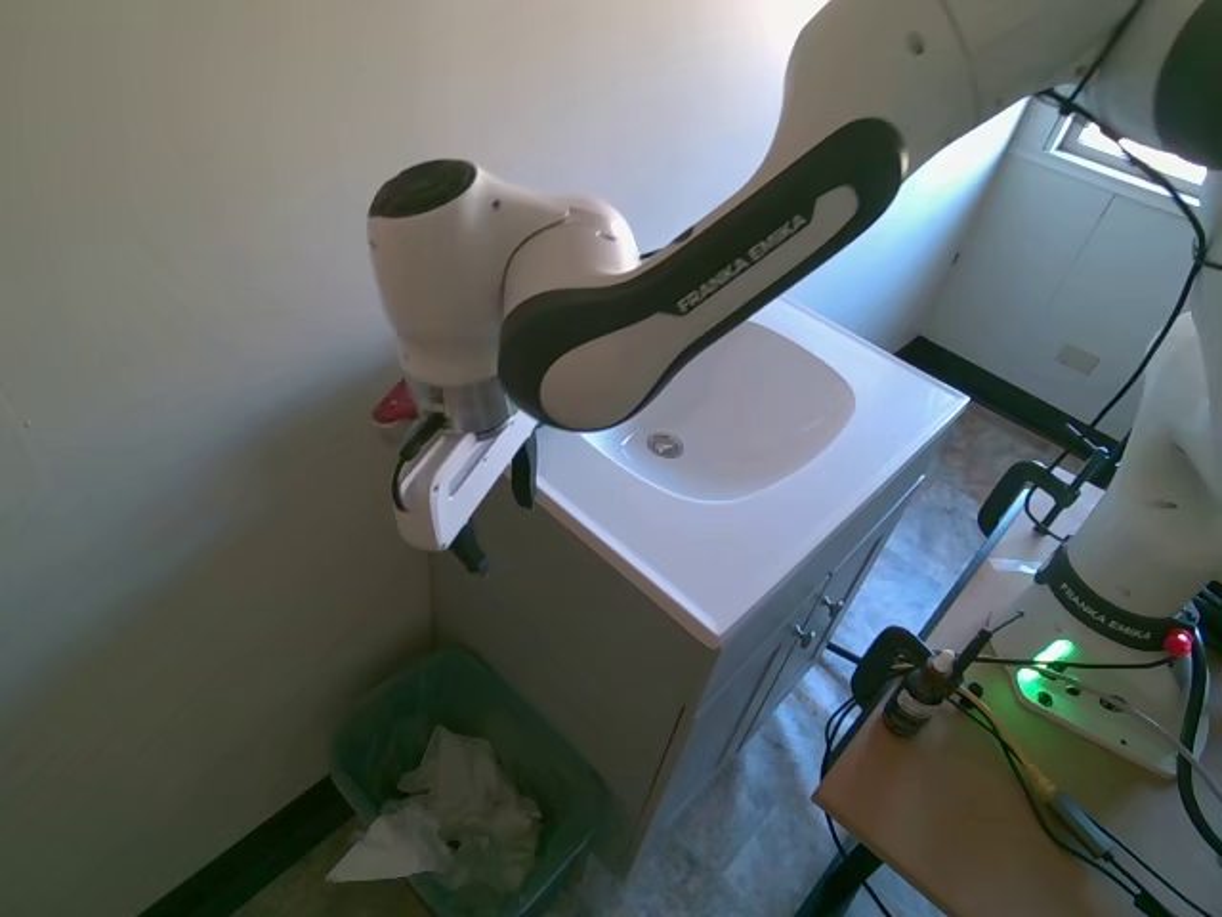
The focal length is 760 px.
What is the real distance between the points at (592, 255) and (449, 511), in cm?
23.1
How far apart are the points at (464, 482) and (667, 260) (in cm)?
25.4
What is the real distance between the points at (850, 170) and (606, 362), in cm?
16.7
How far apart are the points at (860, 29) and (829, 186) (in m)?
0.090
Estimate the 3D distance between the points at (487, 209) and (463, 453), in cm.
18.7
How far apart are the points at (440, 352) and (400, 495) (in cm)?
10.8
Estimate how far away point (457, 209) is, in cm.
45.9
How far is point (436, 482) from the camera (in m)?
0.553
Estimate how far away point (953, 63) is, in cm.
41.3
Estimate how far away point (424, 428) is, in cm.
55.2
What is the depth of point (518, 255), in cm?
50.3
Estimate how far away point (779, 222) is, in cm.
41.6
